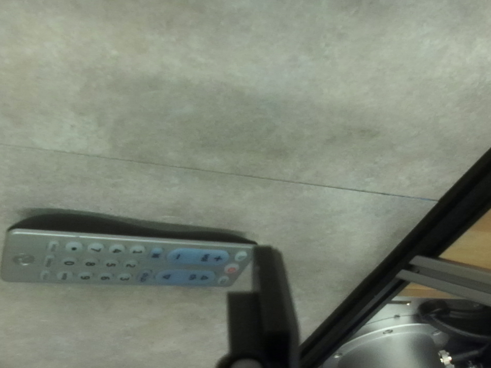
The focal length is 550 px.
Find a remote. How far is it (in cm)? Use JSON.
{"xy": [66, 248], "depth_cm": 30.3}
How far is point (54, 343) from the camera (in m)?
0.449
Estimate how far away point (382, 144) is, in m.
0.314
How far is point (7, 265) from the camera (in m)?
0.304
